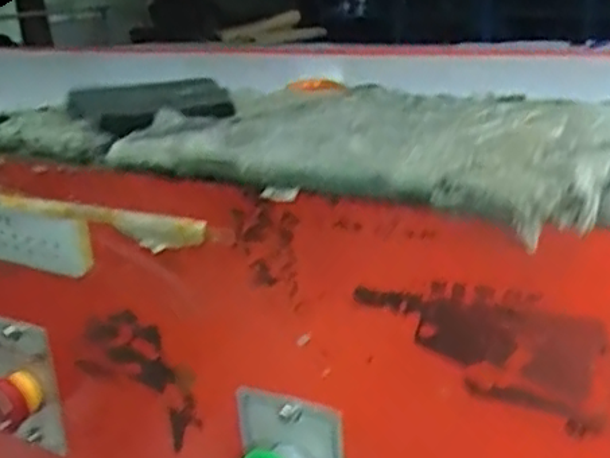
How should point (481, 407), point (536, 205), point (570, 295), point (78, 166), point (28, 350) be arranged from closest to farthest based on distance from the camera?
point (536, 205) → point (570, 295) → point (481, 407) → point (78, 166) → point (28, 350)

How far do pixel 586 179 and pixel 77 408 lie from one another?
1.263ft

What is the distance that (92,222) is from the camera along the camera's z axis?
0.416 metres

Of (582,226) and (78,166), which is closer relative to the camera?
(582,226)

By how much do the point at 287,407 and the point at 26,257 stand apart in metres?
0.186

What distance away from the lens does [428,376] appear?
33.3cm

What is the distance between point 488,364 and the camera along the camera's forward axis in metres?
0.314

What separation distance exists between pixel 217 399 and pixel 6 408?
0.153 metres

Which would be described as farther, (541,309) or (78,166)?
(78,166)

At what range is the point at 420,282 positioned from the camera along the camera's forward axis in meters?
0.318

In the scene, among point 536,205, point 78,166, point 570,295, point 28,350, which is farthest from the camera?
point 28,350

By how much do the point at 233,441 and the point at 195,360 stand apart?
50 mm

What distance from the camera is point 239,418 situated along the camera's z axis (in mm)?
401

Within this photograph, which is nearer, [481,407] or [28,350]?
[481,407]

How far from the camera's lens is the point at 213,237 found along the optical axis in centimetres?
37.3

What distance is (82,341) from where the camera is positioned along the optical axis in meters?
0.453

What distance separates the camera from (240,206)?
0.355m

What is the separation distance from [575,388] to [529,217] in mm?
83

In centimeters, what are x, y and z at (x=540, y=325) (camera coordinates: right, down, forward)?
(9.3, 3.8, 29.5)

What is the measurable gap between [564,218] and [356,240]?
0.099 metres

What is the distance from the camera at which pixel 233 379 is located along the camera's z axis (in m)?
0.395

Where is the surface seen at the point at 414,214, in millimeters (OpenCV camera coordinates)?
(44, -6, 308)

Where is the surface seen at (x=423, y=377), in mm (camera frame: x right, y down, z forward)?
(53, 66, 335)
